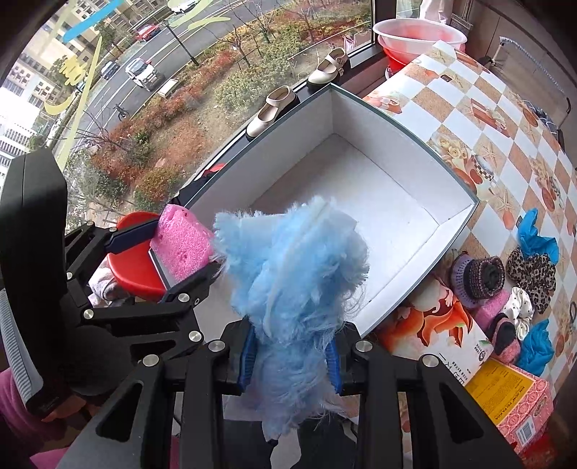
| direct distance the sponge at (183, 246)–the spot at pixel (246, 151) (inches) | 4.6 |
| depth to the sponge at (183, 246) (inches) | 6.3 |
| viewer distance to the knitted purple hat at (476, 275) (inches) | 6.8 |
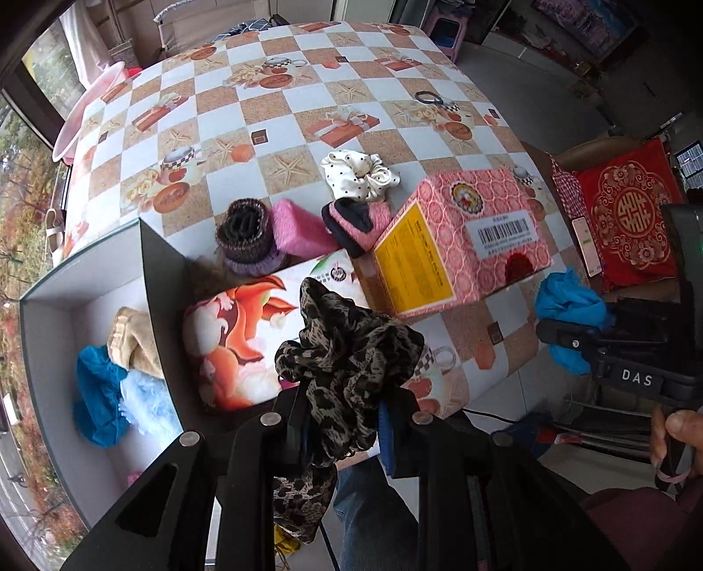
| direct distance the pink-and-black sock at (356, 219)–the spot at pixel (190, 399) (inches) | 7.8 |
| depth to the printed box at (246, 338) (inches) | 7.5 |
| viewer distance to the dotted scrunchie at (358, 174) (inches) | 10.5 |
